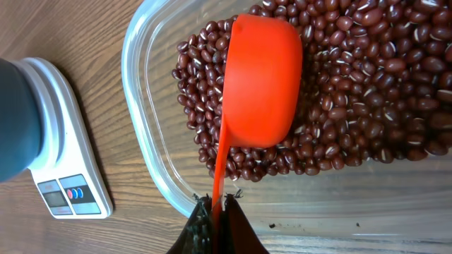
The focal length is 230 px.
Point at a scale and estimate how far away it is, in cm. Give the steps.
Pixel: (63, 168)
Edges: (26, 57), (81, 218)
Size in the image = √((81 - 26)² + (218 - 57)²) = 170 px
Physical size ≈ 21.5 cm
Distance = focal length · physical size / size in the image = 230 · 21.5 / 170 = 29.1 cm
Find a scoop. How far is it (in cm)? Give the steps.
Pixel: (263, 73)
Edges: (222, 118), (290, 127)
Size in the image = √((290 - 222)² + (127 - 118)²) = 69 px
Physical size ≈ 3.0 cm
Distance = focal length · physical size / size in the image = 230 · 3.0 / 69 = 10.0 cm
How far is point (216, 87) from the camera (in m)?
0.13
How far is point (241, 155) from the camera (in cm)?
13.1
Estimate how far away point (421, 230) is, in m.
0.13
